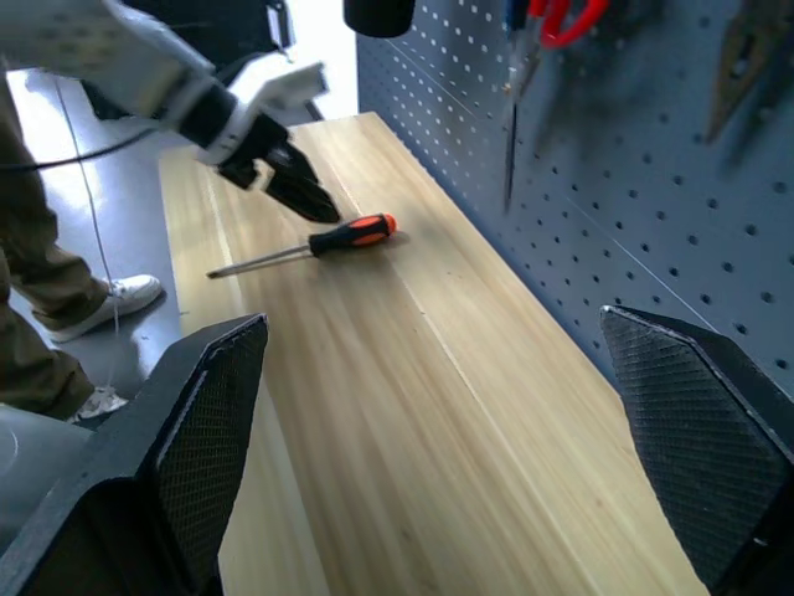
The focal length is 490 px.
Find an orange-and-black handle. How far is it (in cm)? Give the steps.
Position in the image: (362, 232)
Endpoints: (309, 245), (395, 224)
Span in the image = sqrt((395 - 309)^2 + (245 - 224)^2) = 89 px
Actual span ≈ 8.6 cm
Depth = focal length * actual span / span in the image = 490 * 8.6 / 89 = 47.3 cm
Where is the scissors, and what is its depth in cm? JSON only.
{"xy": [519, 62], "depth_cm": 36.7}
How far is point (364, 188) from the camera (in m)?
0.550
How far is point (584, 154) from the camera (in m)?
0.337
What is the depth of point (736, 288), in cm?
26.2
